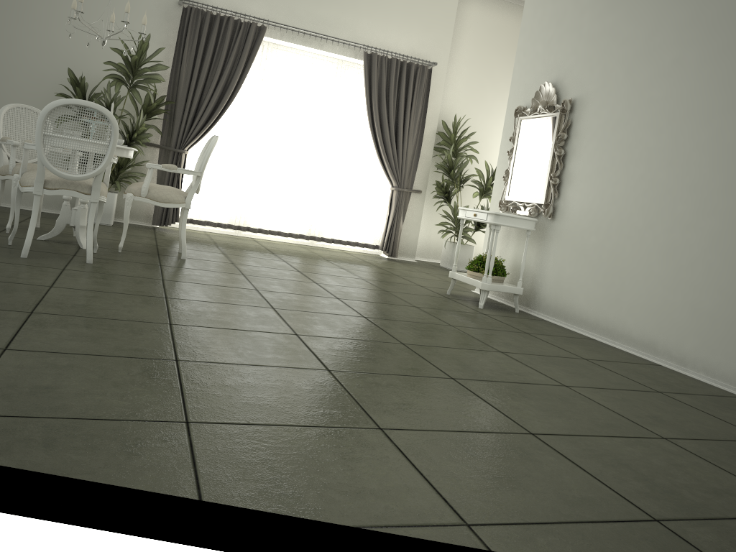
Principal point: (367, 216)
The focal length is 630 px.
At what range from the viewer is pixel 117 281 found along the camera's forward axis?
150 inches

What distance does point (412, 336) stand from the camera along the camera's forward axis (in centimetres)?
364

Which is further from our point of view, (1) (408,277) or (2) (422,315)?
(1) (408,277)

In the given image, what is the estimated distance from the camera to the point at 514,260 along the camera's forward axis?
5752 mm

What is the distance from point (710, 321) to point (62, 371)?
347 cm

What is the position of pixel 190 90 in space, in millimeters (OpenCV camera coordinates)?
(-2045, -1438, 7295)

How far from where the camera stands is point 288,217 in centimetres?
795

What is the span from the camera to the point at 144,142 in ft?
22.6

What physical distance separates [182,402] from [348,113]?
644 cm

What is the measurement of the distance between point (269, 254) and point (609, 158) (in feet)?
11.5

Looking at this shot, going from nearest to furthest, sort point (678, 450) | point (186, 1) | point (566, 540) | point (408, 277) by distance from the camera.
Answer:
point (566, 540)
point (678, 450)
point (408, 277)
point (186, 1)

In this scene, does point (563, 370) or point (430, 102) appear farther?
point (430, 102)

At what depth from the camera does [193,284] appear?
4.14 metres

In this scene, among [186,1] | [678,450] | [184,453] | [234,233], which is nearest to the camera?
[184,453]

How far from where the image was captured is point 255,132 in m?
7.82

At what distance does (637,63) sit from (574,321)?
1981mm

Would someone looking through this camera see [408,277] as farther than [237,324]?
Yes

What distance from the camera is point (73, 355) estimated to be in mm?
2290

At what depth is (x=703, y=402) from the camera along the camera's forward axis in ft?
10.4

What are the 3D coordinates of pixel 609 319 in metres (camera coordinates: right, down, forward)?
(1.73, 0.74, 4.54)

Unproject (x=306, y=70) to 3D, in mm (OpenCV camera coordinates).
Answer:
(-772, -1825, 7976)

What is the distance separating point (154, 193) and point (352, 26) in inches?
162

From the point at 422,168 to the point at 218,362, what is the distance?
252 inches
